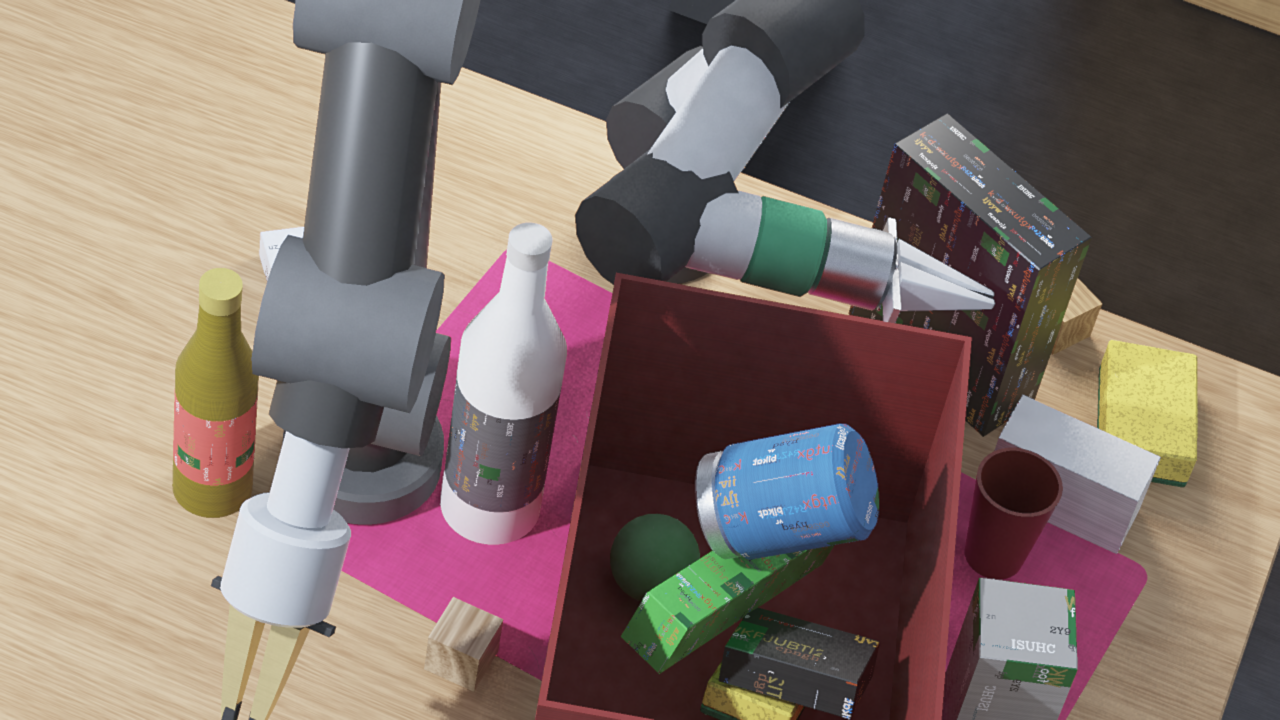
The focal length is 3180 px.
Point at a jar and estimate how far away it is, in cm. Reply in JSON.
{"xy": [787, 493], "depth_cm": 214.9}
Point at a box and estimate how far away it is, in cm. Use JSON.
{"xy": [799, 662], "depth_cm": 219.9}
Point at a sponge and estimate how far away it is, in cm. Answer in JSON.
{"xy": [1151, 405], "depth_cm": 251.5}
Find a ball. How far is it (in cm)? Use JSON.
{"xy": [651, 553], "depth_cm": 232.1}
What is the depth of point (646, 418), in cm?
239.5
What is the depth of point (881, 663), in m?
2.360
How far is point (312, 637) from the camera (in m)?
2.314
